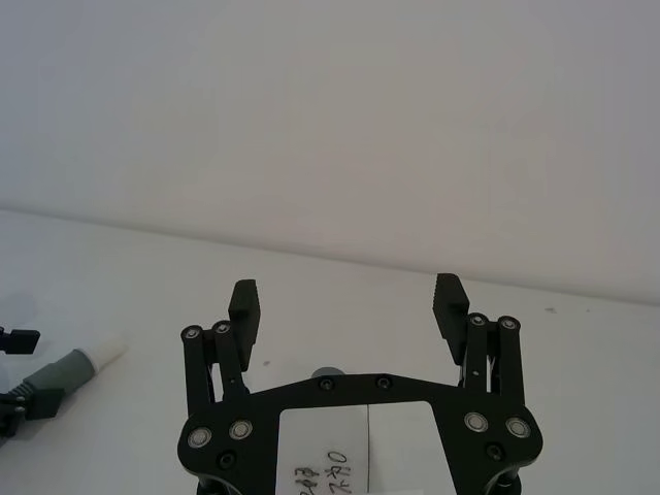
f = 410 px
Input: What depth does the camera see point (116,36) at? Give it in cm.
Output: ~42.2 cm
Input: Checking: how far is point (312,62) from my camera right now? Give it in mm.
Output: ~398 mm
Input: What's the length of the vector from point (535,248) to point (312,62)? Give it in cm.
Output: ~31.0 cm
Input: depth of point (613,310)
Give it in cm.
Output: ~44.0 cm
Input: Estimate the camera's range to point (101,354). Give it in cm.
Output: ~32.6 cm
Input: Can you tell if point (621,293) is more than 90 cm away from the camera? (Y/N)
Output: N
